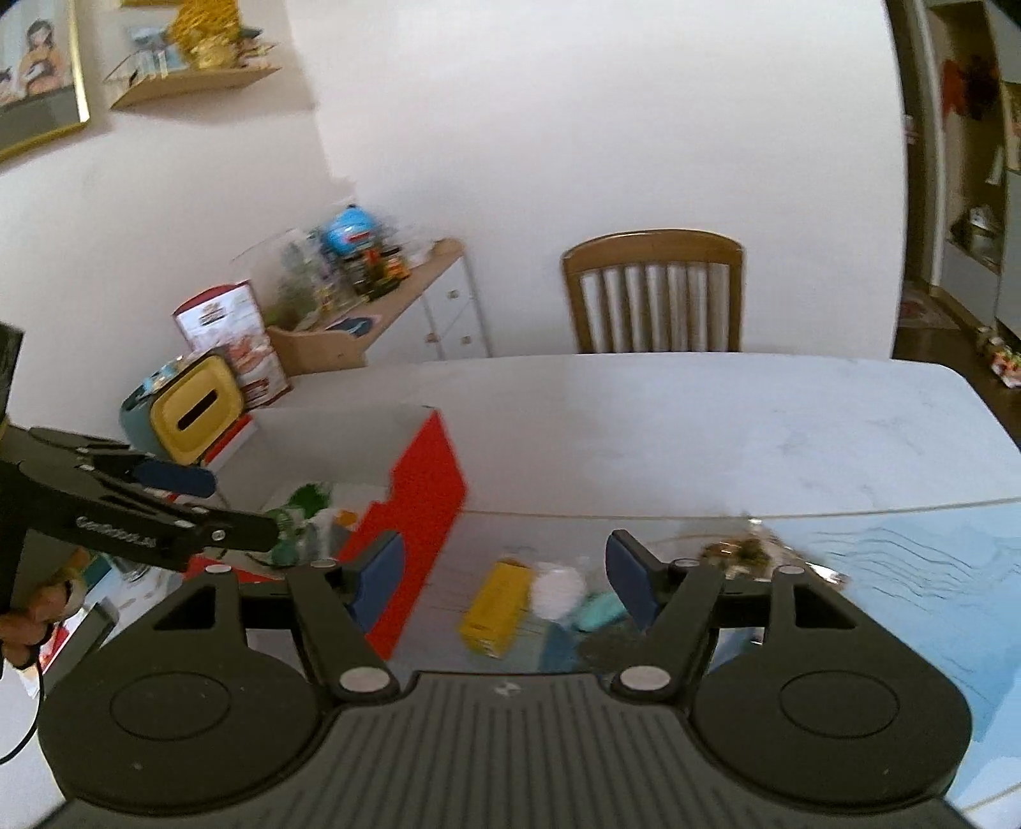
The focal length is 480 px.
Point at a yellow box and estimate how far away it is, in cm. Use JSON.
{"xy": [487, 629], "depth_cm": 31.8}
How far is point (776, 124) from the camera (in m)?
0.839
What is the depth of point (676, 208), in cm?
105.1
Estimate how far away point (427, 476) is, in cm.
40.9
